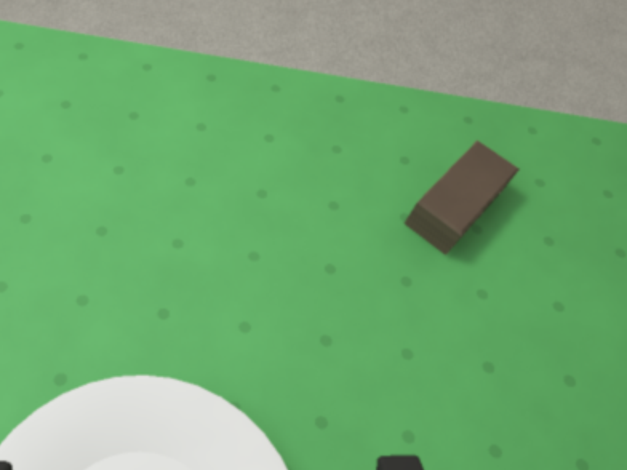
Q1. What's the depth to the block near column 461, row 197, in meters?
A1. The depth is 0.390m.

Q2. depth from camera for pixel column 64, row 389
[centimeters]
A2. 31.0cm from the camera.

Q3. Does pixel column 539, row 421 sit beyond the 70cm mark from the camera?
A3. No.

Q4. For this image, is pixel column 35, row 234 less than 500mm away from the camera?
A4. Yes.

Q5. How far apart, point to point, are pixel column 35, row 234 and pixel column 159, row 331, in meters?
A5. approx 0.091m

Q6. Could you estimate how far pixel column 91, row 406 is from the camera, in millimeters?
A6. 296mm from the camera.

